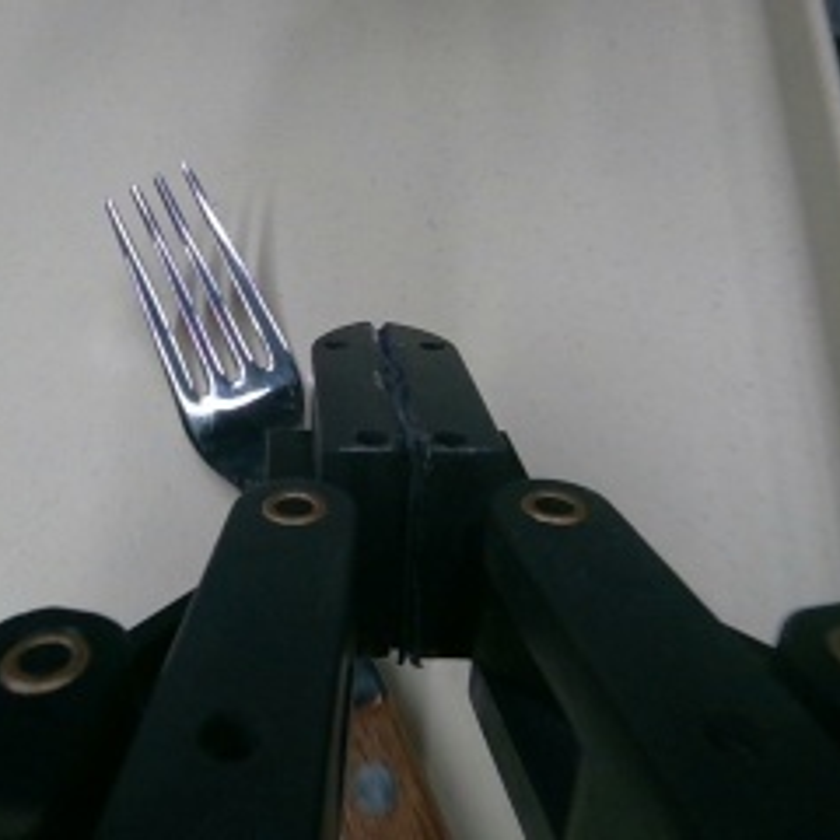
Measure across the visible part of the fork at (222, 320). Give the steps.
Actual size ≈ 2.3 cm
Edge pixels: (154, 345), (263, 306)
Apparent size = sqrt((263 - 154)^2 + (345 - 306)^2) = 116 px
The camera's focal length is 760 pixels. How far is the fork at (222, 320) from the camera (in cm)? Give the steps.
Depth = focal length * actual size / apparent size = 760 * 2.3 / 116 = 15.1 cm
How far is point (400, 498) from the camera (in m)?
0.08
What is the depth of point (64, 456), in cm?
14.7
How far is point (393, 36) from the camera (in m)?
0.18
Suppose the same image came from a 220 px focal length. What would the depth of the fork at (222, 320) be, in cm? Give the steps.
Depth = focal length * actual size / apparent size = 220 * 2.3 / 116 = 4.4 cm
